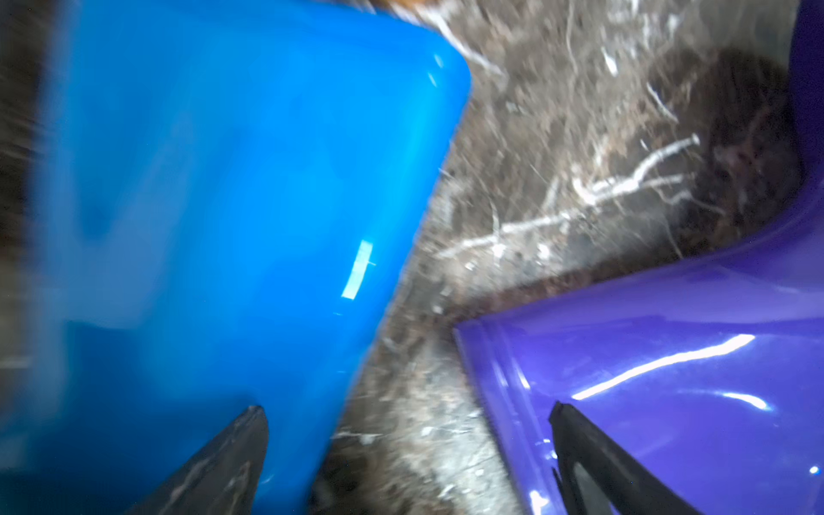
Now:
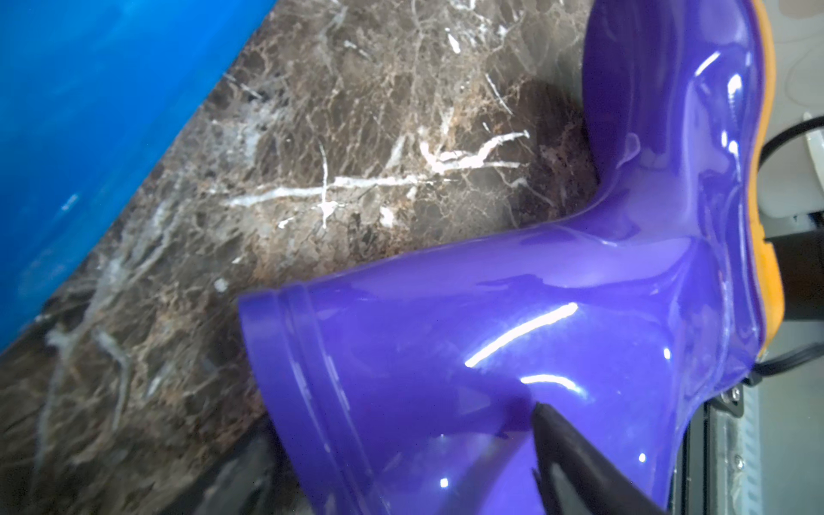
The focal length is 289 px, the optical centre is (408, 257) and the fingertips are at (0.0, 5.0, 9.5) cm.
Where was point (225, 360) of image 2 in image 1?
[443, 354]
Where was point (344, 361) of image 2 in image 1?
[528, 372]
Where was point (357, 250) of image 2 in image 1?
[520, 280]
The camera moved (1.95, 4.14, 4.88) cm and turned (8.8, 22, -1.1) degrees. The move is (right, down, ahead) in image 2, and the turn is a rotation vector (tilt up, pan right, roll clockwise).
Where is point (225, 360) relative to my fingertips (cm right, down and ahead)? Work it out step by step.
In image 1: (443, 354)
Lens distortion: small
With the camera's turn undone = (443, 354) rotated by (-8.8, -22, 1.1) degrees = (326, 411)
Shift in x = 326 − 225 = 101 px
Pixels from centre = 326 − 408 = -82 px
Depth = (focal length × move right − pixels from centre × move ahead) / shift = (289 × 1.95 − (-82) × 4.88) / 101 = (563.55 − (-400.16)) / 101 = 963.71 / 101 = 9.5 cm
Right of the camera ≈ -6.0 cm
Down from the camera ≈ 3.2 cm
From the fingertips = (right, down, depth) − fingertips = (-6.0, 3.2, 9.5) − (0.0, 5.0, 9.5) = (-6.0, -1.8, 0.0) cm
Between the fingers? no
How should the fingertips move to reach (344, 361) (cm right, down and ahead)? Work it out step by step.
In image 1: (528, 372)
Lens distortion: small
With the camera's turn undone = (528, 372) rotated by (-8.8, -22, 1.1) degrees = (412, 417)
Shift in x = 412 − 344 = 68 px
Pixels from centre = 412 − 408 = 4 px
Depth = (focal length × move right − pixels from centre × move ahead) / shift = (289 × 1.95 − 4 × 4.88) / 68 = (563.55 − 19.52) / 68 = 544.03 / 68 = 8.0 cm
Right of the camera ≈ -1.8 cm
Down from the camera ≈ 2.7 cm
From the fingertips = (right, down, depth) − fingertips = (-1.8, 2.7, 8.0) − (0.0, 5.0, 9.5) = (-1.8, -2.3, -1.5) cm
Between the fingers? no
